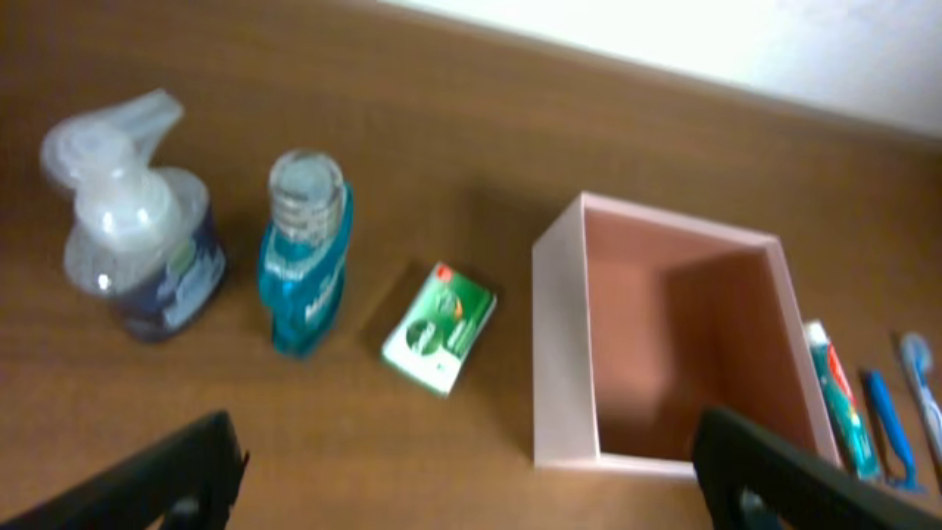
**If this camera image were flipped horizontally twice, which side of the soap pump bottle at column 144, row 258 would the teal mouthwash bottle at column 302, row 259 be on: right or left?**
right

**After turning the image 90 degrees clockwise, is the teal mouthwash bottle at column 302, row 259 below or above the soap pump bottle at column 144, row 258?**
below

